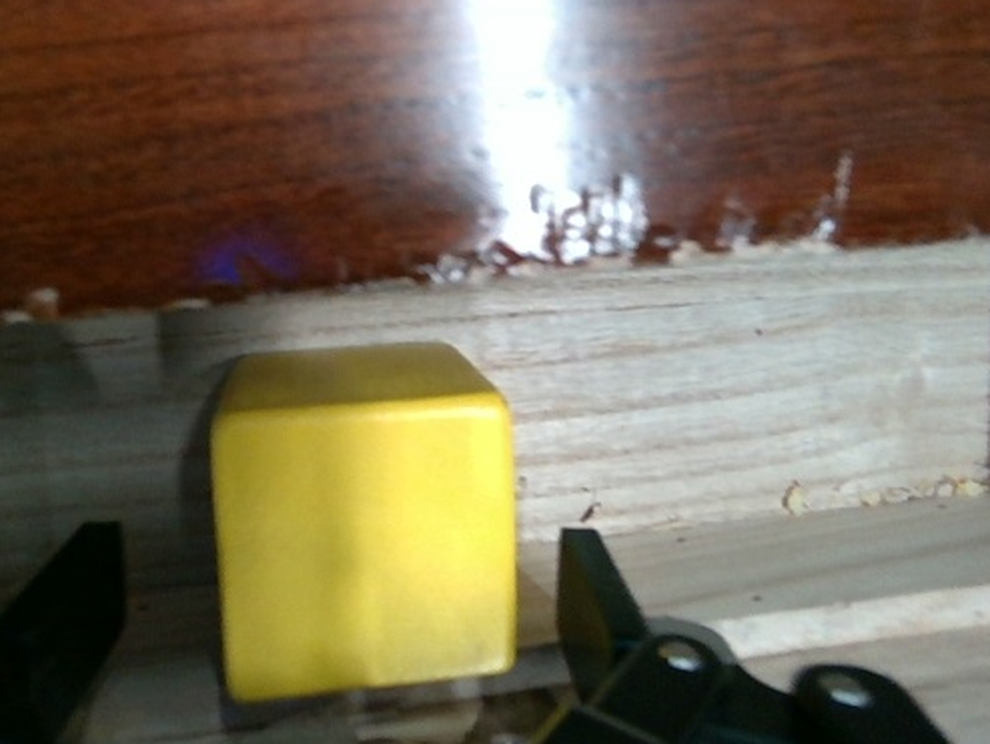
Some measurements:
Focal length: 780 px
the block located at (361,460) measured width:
5.0 cm
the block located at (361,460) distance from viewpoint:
12.8 cm
